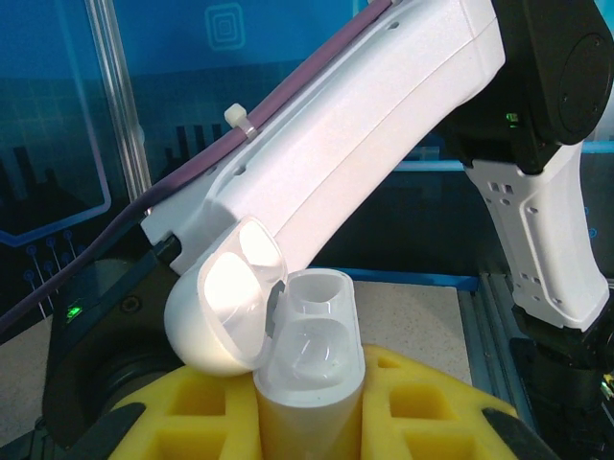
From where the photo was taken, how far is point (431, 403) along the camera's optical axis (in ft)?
0.239

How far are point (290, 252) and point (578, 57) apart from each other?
0.594ft

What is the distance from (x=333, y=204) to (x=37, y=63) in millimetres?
728

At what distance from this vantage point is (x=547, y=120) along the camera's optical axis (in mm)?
196

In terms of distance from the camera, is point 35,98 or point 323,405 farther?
point 35,98

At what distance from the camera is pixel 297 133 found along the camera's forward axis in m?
0.146

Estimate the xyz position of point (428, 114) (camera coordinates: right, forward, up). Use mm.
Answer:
(57, 173, 54)

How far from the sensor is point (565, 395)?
38.3 cm

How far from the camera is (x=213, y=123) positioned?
762 millimetres

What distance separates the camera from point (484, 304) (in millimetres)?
624

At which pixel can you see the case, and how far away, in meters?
[311,375], 0.070 meters

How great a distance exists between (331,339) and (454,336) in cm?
51.7

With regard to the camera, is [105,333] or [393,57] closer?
[105,333]

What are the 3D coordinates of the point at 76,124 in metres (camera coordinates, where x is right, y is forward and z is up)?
(-0.443, 0.710, 0.203)

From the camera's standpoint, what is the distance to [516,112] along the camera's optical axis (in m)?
0.208

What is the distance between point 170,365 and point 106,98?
2.671 feet

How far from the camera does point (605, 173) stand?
59.5 centimetres
